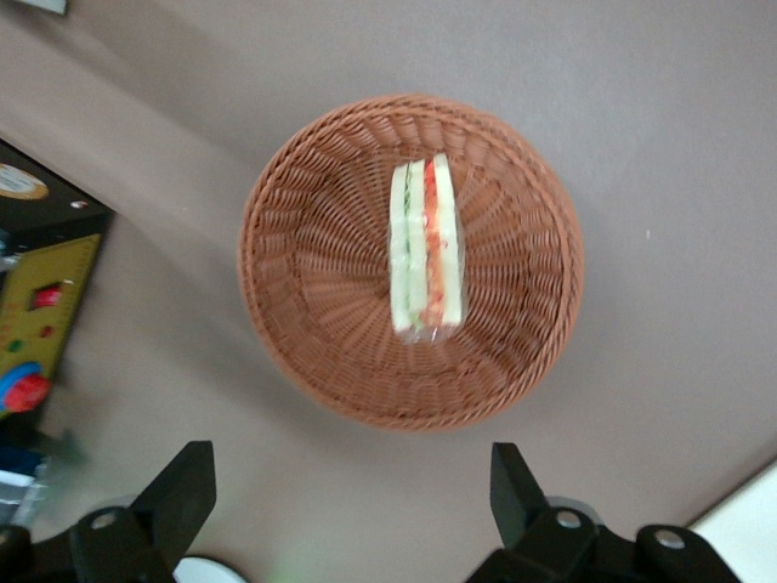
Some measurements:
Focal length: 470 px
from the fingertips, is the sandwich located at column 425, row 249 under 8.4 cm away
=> No
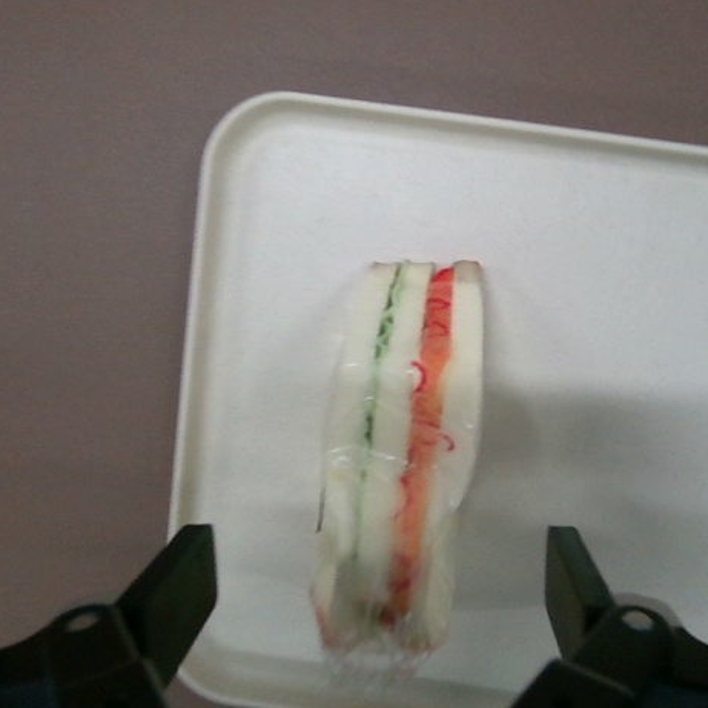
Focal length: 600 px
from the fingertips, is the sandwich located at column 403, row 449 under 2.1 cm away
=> No
